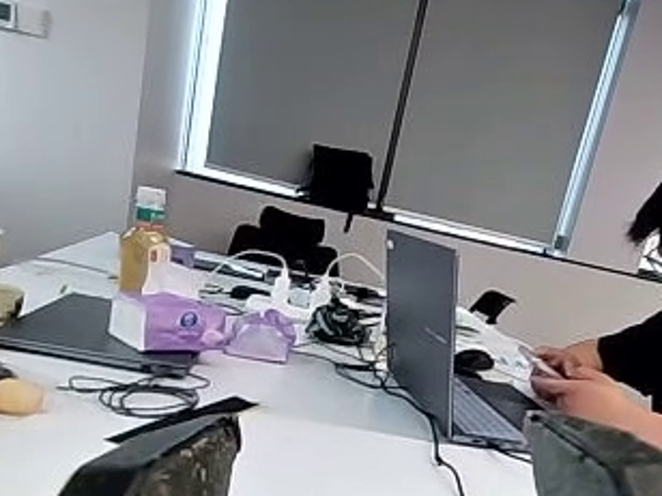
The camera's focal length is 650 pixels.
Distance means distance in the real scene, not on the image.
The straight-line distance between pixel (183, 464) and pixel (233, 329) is 94.9 centimetres.
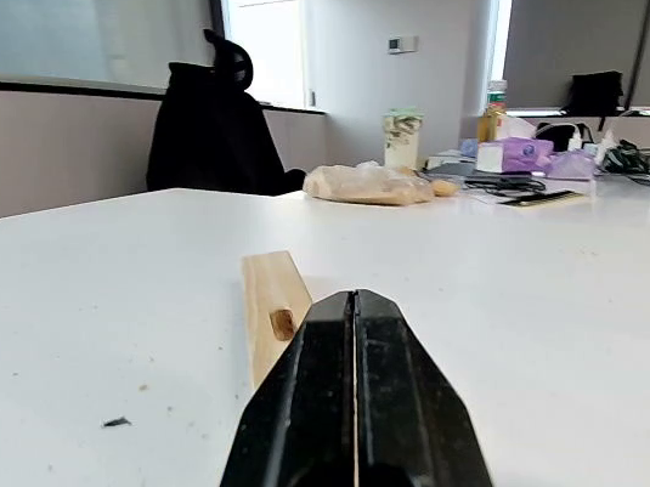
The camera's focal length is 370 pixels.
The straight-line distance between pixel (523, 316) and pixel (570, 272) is 9.9 centimetres.
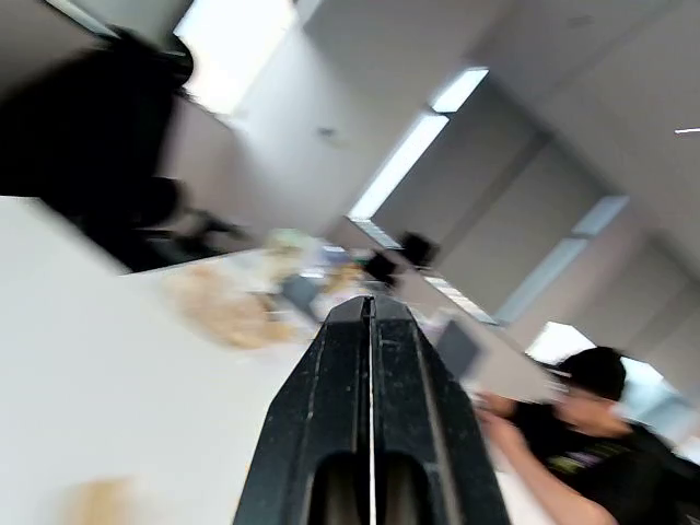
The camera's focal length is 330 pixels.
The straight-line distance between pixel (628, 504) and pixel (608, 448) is 15.8 centimetres.
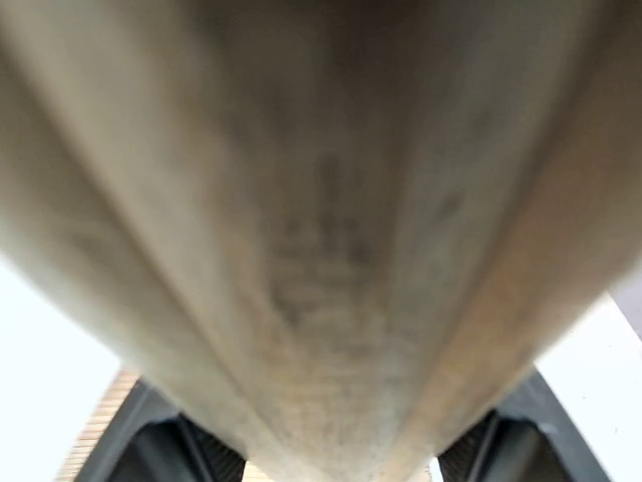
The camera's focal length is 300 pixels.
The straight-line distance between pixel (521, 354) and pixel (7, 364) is 42.8 centimetres.
